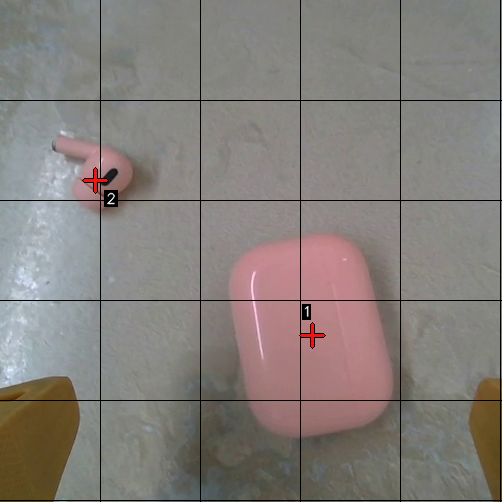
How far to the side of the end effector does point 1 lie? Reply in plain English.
For the fingers to line up with point 1, the hand should shift 0.011 metres to the right.
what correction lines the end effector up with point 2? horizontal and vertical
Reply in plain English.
Aligning the claw with point 2 in the gripper frame takes 0.060 metres to the left and 0.031 metres up.
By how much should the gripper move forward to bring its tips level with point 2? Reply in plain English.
Depth-wise, along the approach, point 2 lies in front of the fingers by 0.063 metres.
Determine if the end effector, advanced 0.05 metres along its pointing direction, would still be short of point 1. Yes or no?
No
